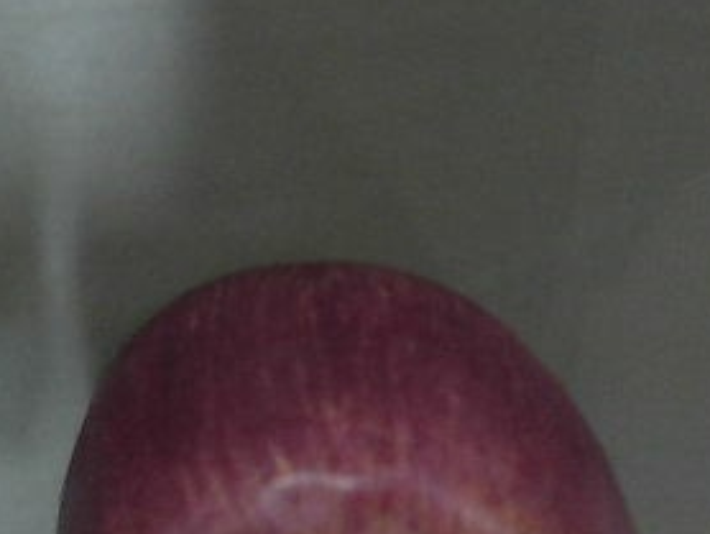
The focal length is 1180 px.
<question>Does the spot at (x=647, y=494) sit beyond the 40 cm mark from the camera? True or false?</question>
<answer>false</answer>
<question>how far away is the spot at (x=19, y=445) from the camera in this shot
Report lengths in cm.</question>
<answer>~18.3 cm</answer>
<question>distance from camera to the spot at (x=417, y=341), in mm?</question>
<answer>~152 mm</answer>
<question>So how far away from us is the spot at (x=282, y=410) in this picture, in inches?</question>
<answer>~5.5 in</answer>
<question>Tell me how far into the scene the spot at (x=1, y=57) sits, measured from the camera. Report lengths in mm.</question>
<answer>~160 mm</answer>
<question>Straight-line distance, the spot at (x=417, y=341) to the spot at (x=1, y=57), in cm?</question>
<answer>~6.9 cm</answer>
